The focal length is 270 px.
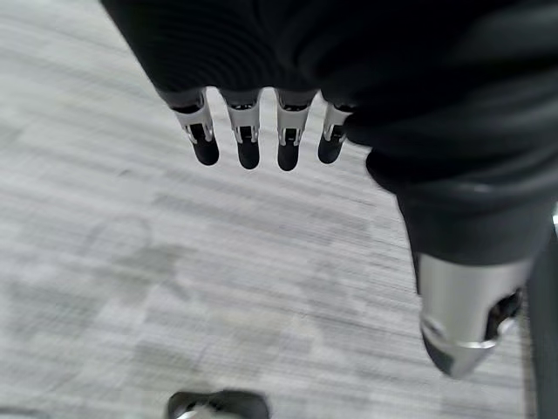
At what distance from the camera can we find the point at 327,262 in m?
0.661

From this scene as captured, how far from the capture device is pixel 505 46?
0.039 metres

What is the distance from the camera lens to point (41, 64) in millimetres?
671

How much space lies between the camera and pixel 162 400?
509 millimetres

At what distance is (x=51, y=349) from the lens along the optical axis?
0.497 metres

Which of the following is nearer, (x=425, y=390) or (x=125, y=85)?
(x=425, y=390)

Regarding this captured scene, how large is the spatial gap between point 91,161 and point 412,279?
0.817 metres

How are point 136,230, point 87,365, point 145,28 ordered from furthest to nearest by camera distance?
point 136,230
point 87,365
point 145,28

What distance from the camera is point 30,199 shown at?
1.869ft

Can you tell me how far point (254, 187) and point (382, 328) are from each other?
0.457m

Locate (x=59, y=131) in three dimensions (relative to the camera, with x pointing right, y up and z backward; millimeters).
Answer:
(-517, 214, -628)

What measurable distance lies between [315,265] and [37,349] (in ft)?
1.839

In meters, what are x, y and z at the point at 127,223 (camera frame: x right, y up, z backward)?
(-0.341, 0.003, -0.594)

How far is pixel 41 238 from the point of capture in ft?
1.806

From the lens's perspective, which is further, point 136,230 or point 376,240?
point 376,240

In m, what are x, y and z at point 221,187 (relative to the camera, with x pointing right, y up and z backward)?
(-0.155, 0.091, -0.663)

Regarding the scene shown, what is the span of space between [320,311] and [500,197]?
0.603 m

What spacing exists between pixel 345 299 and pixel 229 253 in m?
0.292

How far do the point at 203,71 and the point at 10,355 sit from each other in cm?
68.2

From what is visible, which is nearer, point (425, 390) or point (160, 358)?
point (160, 358)

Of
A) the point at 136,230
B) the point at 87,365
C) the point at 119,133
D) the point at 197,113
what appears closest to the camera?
the point at 197,113

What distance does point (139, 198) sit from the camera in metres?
0.615

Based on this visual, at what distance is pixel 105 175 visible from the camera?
61.7 centimetres
